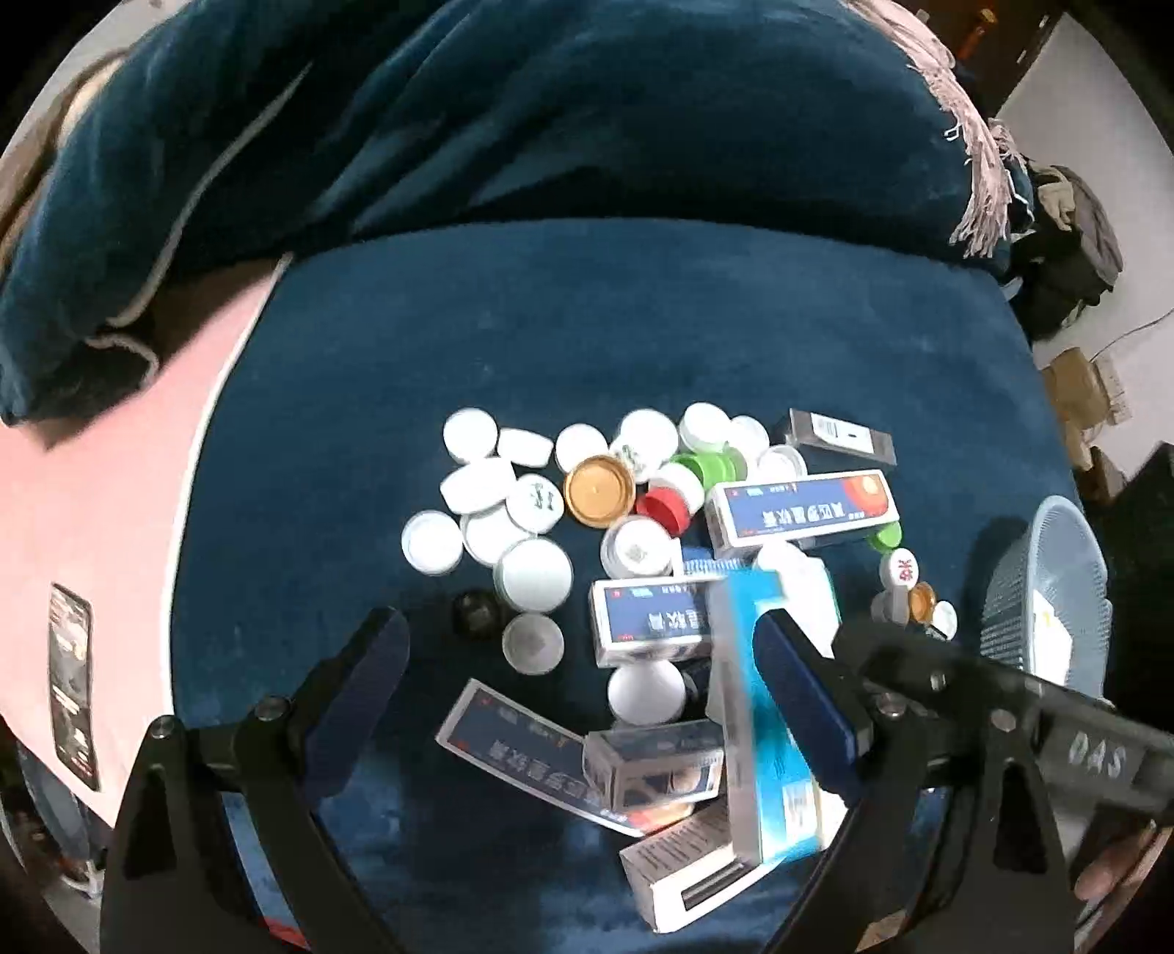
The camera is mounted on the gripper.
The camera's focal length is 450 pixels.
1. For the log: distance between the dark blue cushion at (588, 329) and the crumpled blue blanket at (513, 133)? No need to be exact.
~18cm
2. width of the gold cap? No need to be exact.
~4cm
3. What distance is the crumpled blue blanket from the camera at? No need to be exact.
~27cm
